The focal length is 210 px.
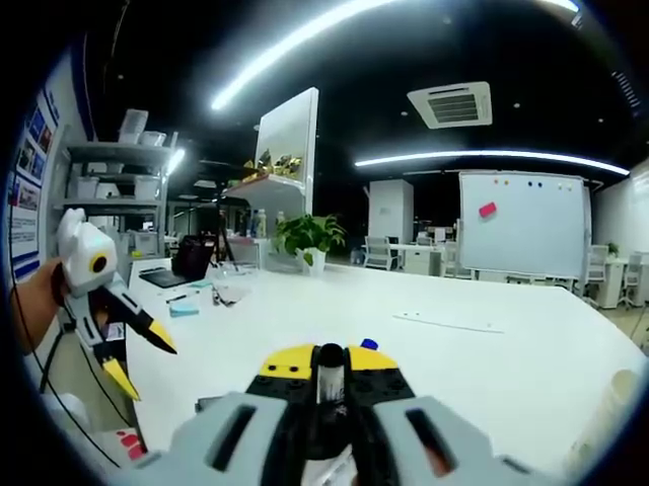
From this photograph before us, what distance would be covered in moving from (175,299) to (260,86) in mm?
2660

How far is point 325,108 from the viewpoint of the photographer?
2.58 metres

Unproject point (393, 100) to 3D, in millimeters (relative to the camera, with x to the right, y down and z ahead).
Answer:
(772, -1844, 2227)

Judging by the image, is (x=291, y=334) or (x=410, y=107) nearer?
(x=291, y=334)

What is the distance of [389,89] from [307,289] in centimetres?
248.1

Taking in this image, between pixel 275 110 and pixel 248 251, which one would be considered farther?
pixel 275 110

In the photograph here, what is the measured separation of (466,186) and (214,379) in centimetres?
141.0

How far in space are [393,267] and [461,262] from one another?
8.384 ft

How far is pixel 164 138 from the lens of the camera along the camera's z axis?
63.24 inches

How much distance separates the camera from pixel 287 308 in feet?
1.90

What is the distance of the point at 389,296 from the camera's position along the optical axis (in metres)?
0.71

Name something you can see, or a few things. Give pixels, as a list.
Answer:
- blue cap (369, 343)

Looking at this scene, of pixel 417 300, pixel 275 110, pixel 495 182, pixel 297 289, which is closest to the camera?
pixel 417 300

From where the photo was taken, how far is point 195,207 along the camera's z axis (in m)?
5.53

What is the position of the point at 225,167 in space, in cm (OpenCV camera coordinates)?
(-60.8, -42.7, 103.5)

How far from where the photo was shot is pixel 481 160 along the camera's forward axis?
12.142 feet

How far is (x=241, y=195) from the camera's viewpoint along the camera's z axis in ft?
5.19

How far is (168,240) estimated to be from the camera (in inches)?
172.07
